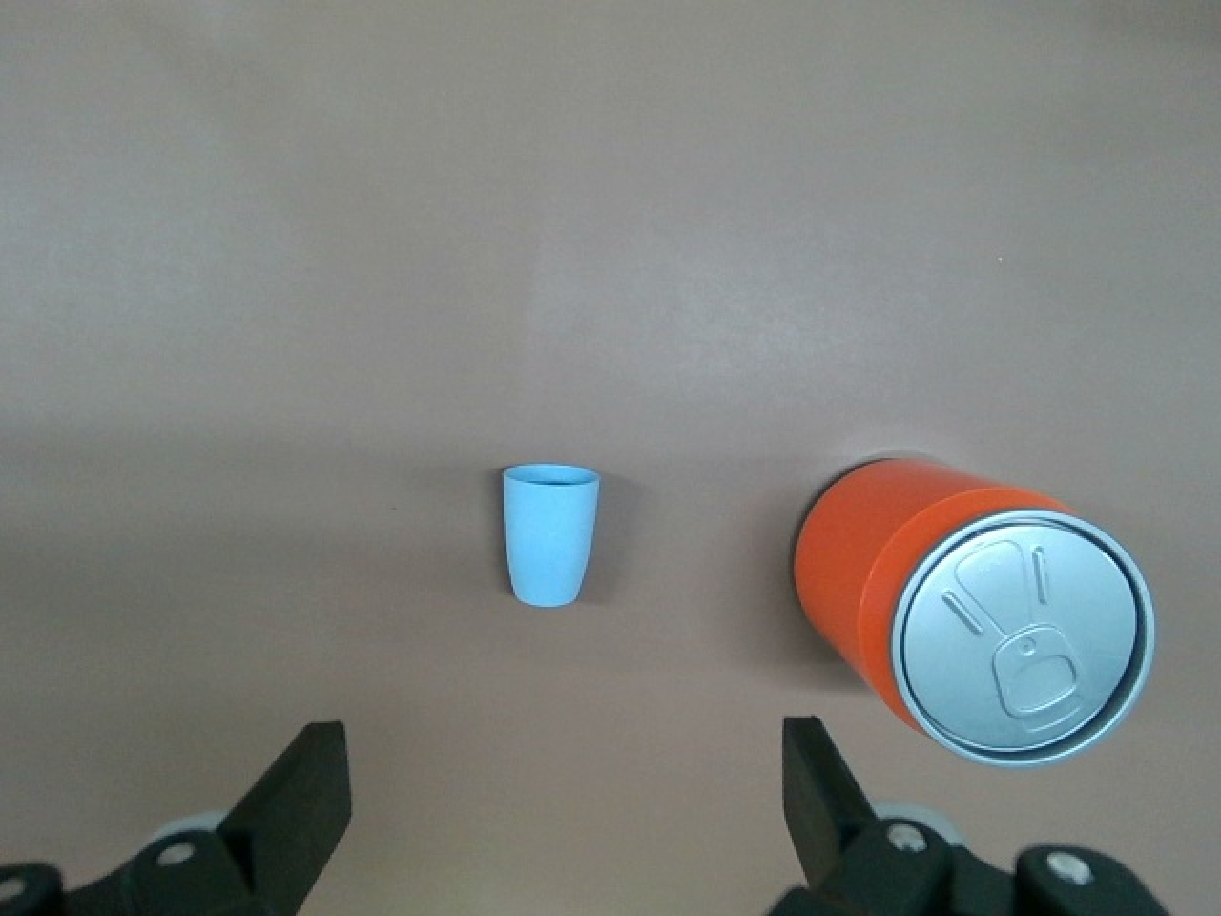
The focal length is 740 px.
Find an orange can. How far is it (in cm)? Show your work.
Position in the image: (994, 615)
Edge pixels: (905, 719), (1039, 495)
Size in the image = √((1039 − 905)² + (719 − 495)²) = 261 px
Real size ≈ 16.3 cm
Depth = focal length × real size / size in the image = 740 × 16.3 / 261 = 46.2 cm
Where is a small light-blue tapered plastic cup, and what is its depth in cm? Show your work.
Position in the image: (548, 497)
Edge pixels: (552, 464), (552, 605)
Size in the image = 605 − 464 = 141 px
Real size ≈ 12.0 cm
Depth = focal length × real size / size in the image = 740 × 12.0 / 141 = 63.0 cm
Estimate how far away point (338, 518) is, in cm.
64.0
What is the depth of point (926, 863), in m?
0.099
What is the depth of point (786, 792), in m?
0.173
